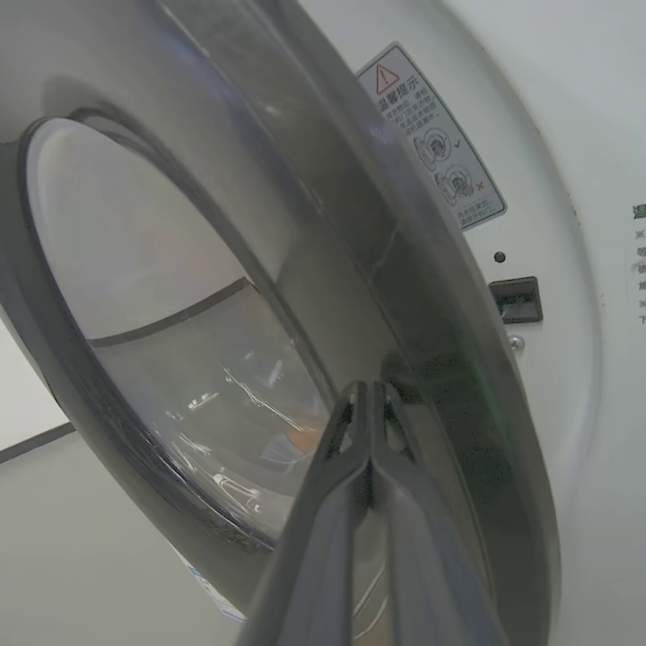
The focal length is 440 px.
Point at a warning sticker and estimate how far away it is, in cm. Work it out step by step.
Position in the image: (405, 97)
Endpoints: (377, 57), (489, 217)
Size in pixels = sqrt((489 - 377)**2 + (217 - 57)**2) = 195 px
Real size ~ 7.2 cm
Distance = focal length * real size / size in pixels = 440 * 7.2 / 195 = 16.2 cm
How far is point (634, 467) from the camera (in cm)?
17.1
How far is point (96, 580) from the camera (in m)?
0.769
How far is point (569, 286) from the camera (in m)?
0.158
